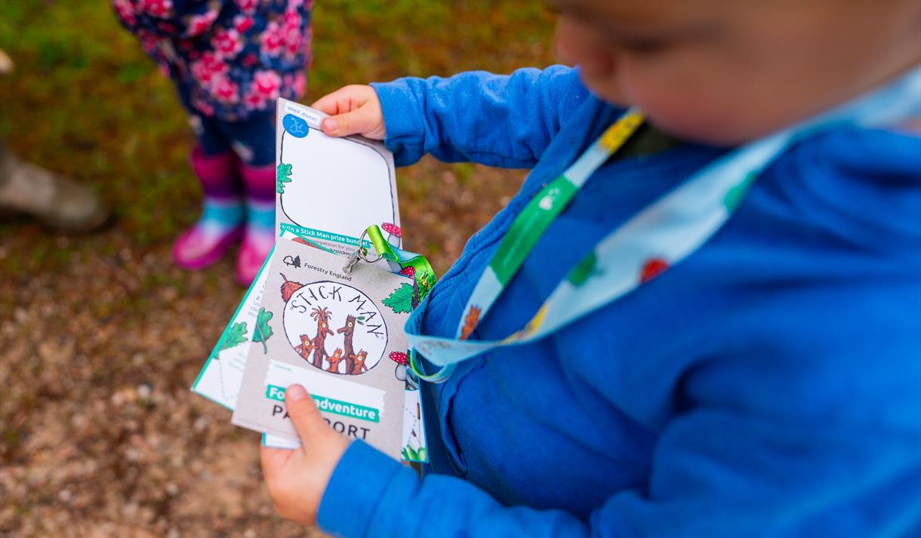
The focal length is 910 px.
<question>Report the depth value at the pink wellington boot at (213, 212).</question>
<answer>1.29 meters</answer>
